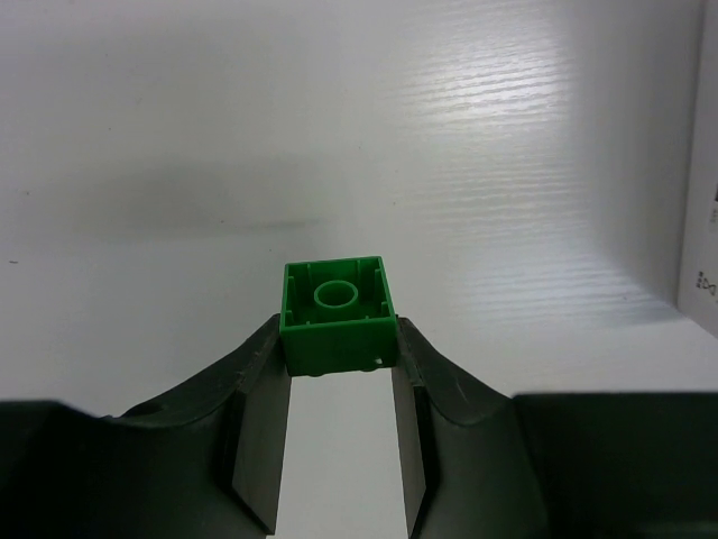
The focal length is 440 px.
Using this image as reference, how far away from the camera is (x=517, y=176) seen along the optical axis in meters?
0.19

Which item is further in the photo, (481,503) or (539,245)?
(539,245)

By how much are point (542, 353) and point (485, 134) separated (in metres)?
0.11

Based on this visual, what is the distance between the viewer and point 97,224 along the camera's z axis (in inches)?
7.62

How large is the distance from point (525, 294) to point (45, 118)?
22.1cm

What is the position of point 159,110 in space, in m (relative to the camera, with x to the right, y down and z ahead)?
(-0.082, -0.064, 0.176)

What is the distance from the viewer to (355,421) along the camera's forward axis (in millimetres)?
236

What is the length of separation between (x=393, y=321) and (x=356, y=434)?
0.13 m

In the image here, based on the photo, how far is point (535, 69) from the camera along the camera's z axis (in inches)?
6.71

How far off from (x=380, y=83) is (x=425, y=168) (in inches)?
1.51

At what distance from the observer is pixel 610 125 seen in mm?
178

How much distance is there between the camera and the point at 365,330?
128mm

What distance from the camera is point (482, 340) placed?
217 millimetres

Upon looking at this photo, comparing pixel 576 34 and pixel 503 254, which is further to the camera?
pixel 503 254

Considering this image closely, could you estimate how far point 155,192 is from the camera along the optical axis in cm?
18.8

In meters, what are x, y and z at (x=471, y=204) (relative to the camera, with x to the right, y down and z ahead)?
(0.047, -0.028, 0.191)

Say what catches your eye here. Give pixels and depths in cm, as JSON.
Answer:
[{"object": "green square brick", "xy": [337, 312], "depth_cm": 13.5}]

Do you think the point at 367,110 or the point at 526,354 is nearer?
the point at 367,110
